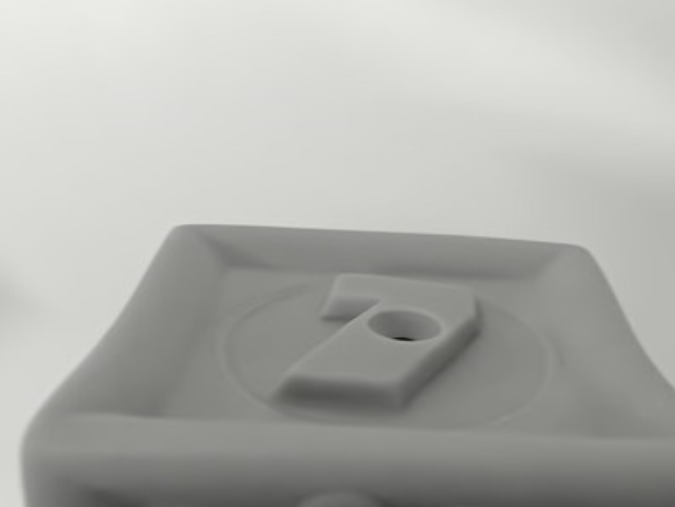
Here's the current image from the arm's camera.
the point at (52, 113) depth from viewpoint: 226 millimetres.
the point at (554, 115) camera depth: 218 millimetres.
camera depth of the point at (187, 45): 219 millimetres.
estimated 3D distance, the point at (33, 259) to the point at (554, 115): 142 millimetres.
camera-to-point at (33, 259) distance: 238 millimetres.
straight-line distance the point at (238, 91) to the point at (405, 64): 43 millimetres.
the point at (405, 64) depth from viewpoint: 217 millimetres.
